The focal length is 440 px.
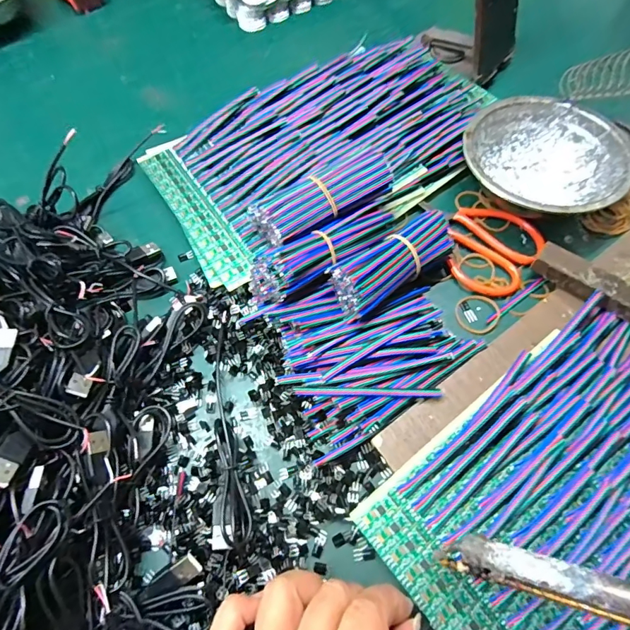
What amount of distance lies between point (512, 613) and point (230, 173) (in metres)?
0.366

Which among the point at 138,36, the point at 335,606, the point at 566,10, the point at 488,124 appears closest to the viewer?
the point at 335,606

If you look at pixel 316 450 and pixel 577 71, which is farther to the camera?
pixel 577 71

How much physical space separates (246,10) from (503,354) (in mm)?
474

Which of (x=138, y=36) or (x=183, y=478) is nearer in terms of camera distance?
(x=183, y=478)

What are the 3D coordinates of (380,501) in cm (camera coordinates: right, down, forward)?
(3.9, 11.1, 26.4)

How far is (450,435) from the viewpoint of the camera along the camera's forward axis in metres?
0.280

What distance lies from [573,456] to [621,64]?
286mm

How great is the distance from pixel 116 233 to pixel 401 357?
25.9 cm

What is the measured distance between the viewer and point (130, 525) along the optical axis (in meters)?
0.265

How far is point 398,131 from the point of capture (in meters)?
0.385

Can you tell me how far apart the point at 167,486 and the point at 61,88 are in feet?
1.419

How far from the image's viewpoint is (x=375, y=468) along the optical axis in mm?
281

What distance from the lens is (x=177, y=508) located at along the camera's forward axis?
0.264m

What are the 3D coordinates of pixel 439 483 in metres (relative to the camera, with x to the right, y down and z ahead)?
(0.075, 0.102, 0.267)

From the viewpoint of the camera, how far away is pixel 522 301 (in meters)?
0.338

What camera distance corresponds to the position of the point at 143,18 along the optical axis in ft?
1.711

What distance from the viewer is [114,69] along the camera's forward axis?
0.473 m

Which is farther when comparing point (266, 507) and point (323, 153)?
point (323, 153)

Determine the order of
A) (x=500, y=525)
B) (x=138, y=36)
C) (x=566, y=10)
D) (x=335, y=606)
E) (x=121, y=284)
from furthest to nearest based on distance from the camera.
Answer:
(x=566, y=10)
(x=138, y=36)
(x=121, y=284)
(x=500, y=525)
(x=335, y=606)

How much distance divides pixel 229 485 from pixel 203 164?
270mm

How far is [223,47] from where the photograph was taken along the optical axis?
494 mm

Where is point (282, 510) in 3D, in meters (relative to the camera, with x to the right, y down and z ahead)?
(-0.020, 0.120, 0.271)
